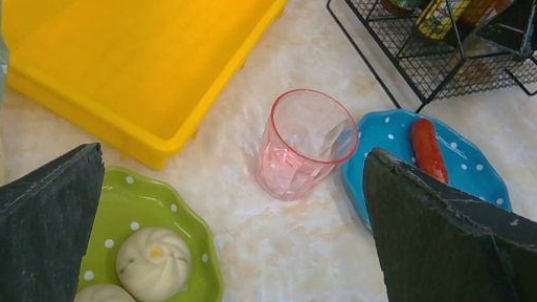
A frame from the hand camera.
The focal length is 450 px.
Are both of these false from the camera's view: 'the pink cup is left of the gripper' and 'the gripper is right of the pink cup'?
Yes

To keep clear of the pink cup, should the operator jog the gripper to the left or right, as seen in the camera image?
Left

